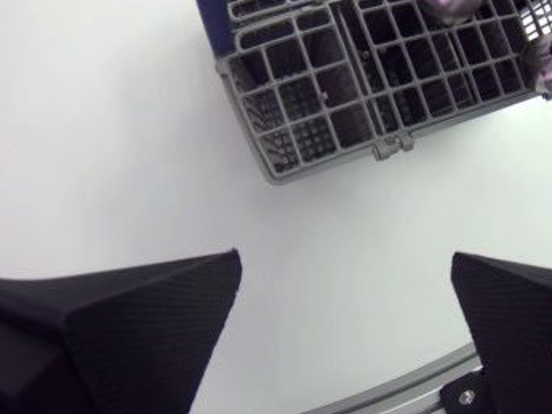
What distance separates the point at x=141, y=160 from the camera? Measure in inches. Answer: 11.2 inches
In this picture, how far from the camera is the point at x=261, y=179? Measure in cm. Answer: 27.9 centimeters
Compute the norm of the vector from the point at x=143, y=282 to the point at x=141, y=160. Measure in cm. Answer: 23.9 centimeters
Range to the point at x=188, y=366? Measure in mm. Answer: 82 millimeters
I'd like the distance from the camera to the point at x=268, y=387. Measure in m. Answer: 0.298 meters
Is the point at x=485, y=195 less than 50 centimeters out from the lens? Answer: yep
